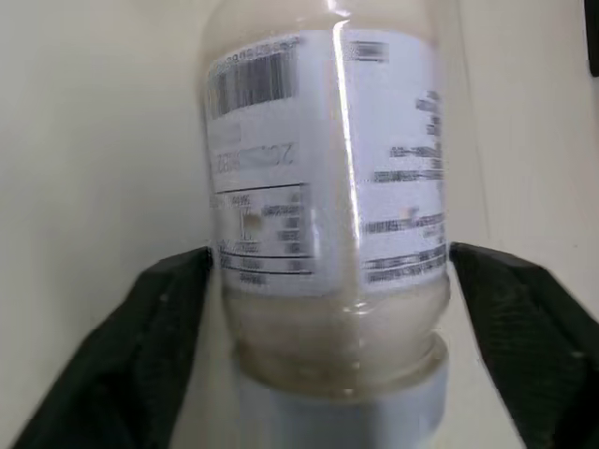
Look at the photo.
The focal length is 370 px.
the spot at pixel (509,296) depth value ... 7.3 cm
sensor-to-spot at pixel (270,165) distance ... 7.0 cm
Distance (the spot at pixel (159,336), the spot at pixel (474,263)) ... 6.9 cm
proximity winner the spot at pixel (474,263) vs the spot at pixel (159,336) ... the spot at pixel (159,336)
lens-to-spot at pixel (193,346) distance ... 8.0 cm
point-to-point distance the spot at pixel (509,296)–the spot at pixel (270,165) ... 5.3 cm
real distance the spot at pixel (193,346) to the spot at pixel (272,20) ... 6.8 cm
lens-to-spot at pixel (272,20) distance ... 6.9 cm
